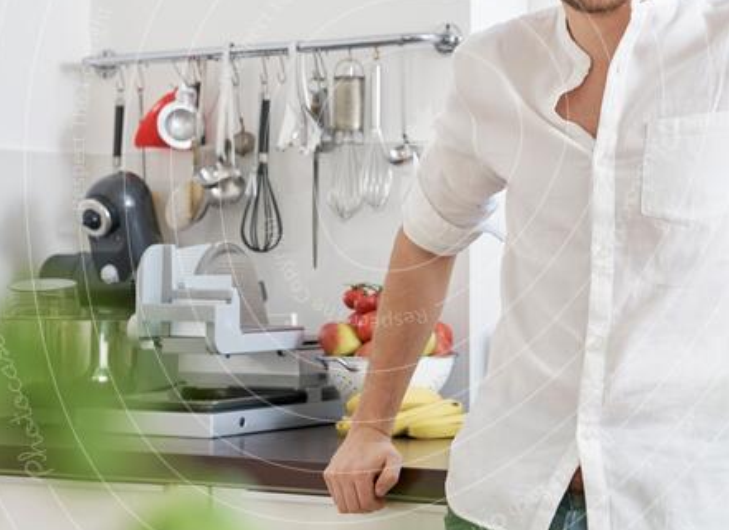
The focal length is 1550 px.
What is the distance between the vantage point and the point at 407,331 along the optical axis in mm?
1205

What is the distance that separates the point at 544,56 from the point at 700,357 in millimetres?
245

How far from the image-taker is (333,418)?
5.63 feet

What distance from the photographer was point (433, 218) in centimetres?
119

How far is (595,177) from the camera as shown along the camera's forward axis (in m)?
1.03

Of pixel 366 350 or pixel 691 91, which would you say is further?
pixel 366 350

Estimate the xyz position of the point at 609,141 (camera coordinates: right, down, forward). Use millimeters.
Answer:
(164, -83, 1031)

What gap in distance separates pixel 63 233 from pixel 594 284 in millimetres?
1086

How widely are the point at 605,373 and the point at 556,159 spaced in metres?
0.15

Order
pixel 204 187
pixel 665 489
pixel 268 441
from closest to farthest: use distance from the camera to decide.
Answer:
pixel 665 489, pixel 268 441, pixel 204 187

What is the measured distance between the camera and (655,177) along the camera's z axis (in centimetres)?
101

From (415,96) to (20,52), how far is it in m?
0.51

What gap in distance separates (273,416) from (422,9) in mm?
496

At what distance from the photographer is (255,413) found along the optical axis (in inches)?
63.3

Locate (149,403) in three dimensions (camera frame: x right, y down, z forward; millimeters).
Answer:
(-221, 142, 1608)

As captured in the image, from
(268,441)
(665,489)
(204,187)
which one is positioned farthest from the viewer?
(204,187)

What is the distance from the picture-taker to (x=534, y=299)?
1.07 m

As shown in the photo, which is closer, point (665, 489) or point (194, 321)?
point (665, 489)

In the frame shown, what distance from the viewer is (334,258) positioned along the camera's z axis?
1830 millimetres

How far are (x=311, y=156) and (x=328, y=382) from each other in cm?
28

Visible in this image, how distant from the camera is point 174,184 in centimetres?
192

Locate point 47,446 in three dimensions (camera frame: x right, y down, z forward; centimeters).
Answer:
(-33, 19, 162)

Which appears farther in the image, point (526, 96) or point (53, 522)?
point (53, 522)
